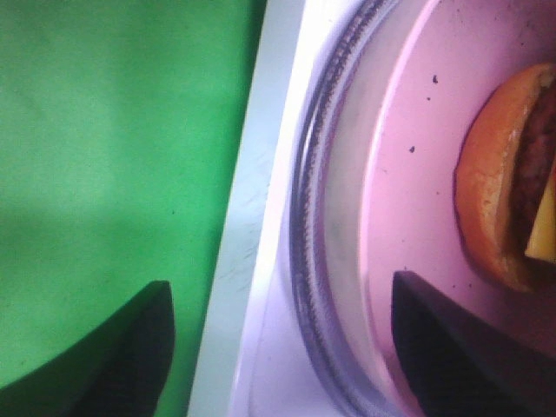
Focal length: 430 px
How much lateral travel brings the tool tip in line with the pink plate at 408,174? No need to be exact. Answer: 6 centimetres right.
How far does the hand need to go straight ahead to be even with the pink plate at 408,174? No need to be exact. Answer: Roughly 7 centimetres.
